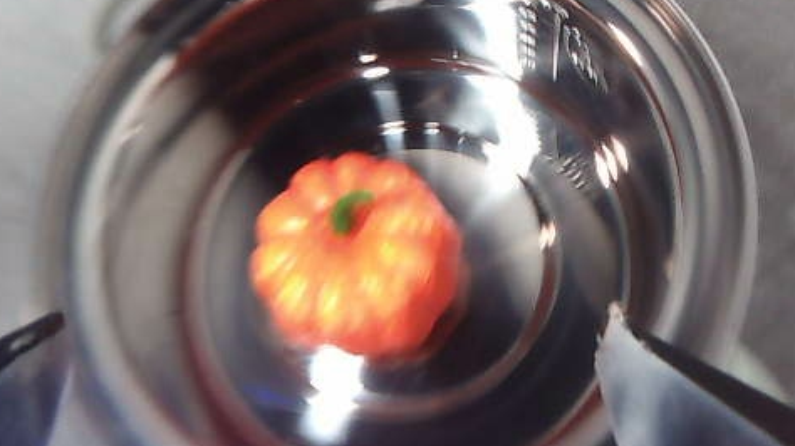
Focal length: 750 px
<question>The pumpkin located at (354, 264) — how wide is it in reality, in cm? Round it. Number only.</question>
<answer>8</answer>
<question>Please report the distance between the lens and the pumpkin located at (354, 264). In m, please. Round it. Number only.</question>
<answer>0.27</answer>
